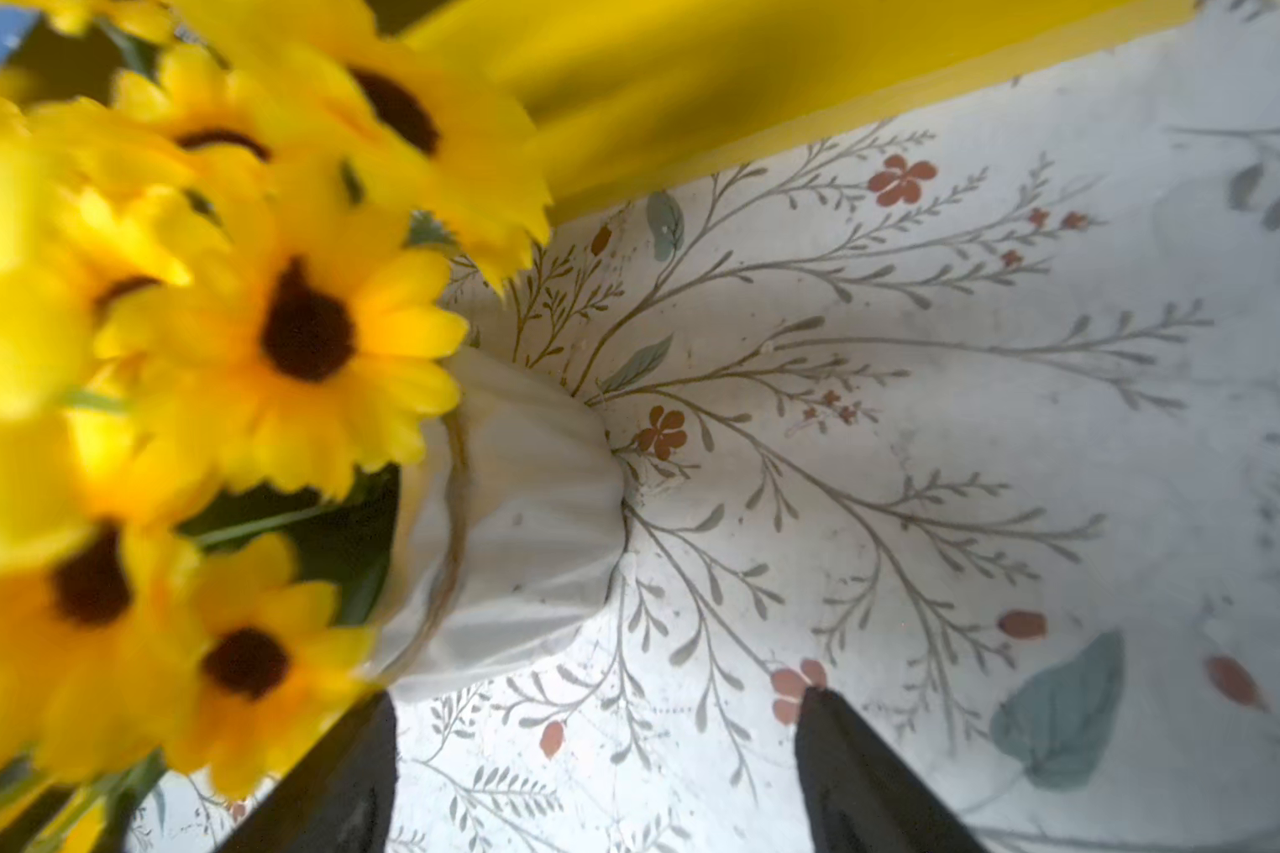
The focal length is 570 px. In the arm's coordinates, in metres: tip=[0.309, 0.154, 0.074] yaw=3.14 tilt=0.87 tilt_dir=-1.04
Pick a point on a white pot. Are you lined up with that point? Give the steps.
White pot: pixel (482, 609)
Spot straight below the gripper: (739, 666)
Offset right in the picture ≈ -0.039 m
Offset up in the picture ≈ 0.016 m
Picture right, in the arm's axes = (cos(yaw), sin(yaw)) = (cos(3.14), sin(3.14)) = (-1.000, 0.002)
Picture up, in the arm's axes = (-sin(yaw), cos(yaw)) = (-0.002, -1.000)
Move = offset right * picture right + offset up * picture up = -0.039 * (-1.000, 0.002) + 0.016 * (-0.002, -1.000) = (0.039, -0.016) m
Goal = tip + move = (0.309, 0.154) + (0.039, -0.016) = (0.348, 0.138) m
Length of the move = sqrt(0.039^2 + (-0.016)^2) = 0.042 m
Lined up (within 0.02 m)? 0.042 >= 0.02, so no
